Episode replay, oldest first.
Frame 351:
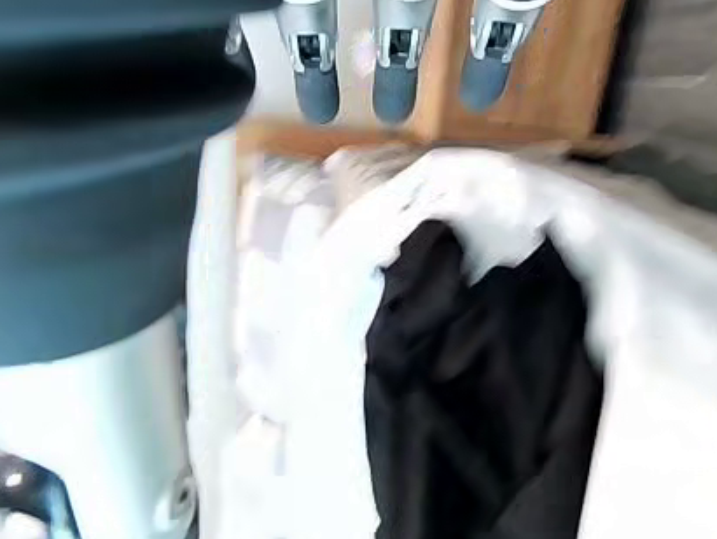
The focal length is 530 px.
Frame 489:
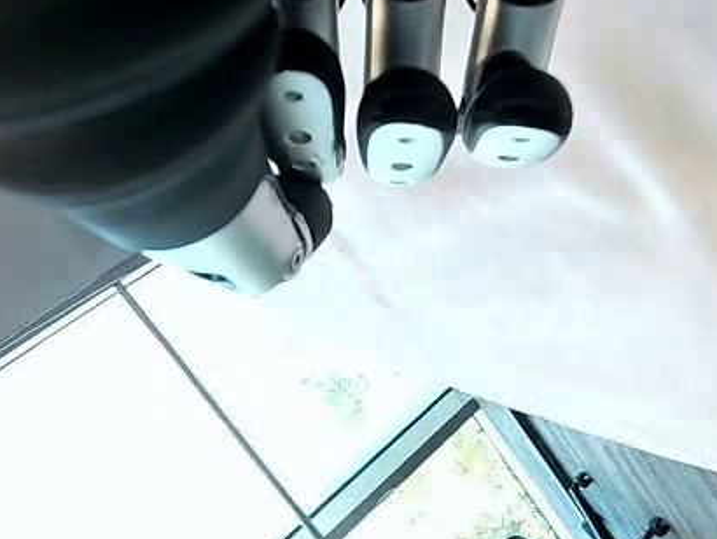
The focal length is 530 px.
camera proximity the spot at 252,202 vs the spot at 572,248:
The spot at 252,202
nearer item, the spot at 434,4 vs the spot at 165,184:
The spot at 165,184
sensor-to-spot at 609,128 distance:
21.3 cm
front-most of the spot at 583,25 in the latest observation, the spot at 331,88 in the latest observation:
The spot at 331,88 in the latest observation
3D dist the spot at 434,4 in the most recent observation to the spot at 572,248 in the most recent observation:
20.4 cm
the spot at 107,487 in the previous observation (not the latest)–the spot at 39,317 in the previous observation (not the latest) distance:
4.7 cm
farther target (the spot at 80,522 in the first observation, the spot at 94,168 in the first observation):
The spot at 80,522 in the first observation
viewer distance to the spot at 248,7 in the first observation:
6.0 cm
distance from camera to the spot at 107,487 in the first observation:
10.9 cm
